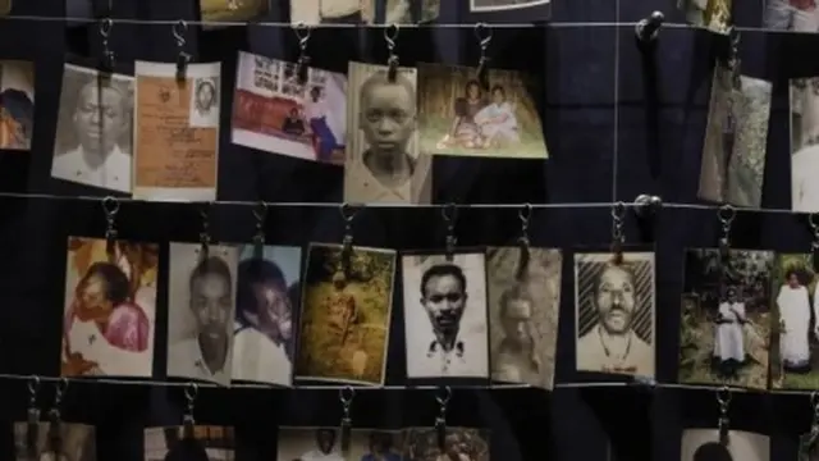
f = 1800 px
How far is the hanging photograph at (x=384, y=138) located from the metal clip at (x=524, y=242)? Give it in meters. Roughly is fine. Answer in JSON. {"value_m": 0.19}
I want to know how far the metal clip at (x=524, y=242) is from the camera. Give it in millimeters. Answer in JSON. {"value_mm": 1947}
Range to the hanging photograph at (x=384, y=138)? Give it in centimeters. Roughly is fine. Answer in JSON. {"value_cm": 196}
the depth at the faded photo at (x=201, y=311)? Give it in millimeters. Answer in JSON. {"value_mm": 1959}
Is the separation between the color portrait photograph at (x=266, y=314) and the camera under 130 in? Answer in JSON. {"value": true}
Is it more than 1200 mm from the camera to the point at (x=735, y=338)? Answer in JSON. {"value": true}
